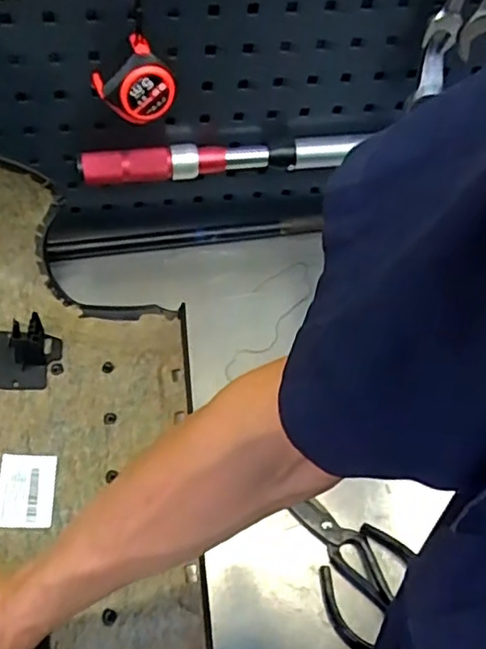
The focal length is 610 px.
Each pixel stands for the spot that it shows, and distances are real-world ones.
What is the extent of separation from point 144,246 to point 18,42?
0.882ft

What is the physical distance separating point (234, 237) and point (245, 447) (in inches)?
20.66

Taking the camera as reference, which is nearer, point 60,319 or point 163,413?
point 163,413

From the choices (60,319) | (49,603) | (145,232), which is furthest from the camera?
(145,232)

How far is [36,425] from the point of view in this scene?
1.865 ft

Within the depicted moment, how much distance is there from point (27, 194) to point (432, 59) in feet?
1.366

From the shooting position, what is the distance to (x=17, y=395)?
0.581 metres

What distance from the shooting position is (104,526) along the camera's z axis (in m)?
0.343

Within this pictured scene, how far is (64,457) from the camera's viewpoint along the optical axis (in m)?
0.556

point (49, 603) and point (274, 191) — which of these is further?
point (274, 191)

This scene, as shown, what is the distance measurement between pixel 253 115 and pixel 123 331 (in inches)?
10.70

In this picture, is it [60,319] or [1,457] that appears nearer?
[1,457]

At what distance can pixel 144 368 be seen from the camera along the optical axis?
2.012ft

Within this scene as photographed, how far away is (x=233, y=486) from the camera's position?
303 mm

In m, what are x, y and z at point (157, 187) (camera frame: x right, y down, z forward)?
(-0.104, -0.156, 0.734)

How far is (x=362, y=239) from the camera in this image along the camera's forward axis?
28.8 cm

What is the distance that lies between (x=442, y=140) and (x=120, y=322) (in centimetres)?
47.7

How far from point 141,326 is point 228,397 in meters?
0.396

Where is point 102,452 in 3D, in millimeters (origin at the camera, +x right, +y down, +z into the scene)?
(-133, 121, 559)

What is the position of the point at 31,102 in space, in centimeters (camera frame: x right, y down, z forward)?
(-20.7, -21.2, 60.8)

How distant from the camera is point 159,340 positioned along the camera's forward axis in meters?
0.664

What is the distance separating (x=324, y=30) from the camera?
2.077ft

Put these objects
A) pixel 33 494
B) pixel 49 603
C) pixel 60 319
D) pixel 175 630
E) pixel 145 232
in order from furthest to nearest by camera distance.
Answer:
pixel 145 232 → pixel 60 319 → pixel 33 494 → pixel 175 630 → pixel 49 603
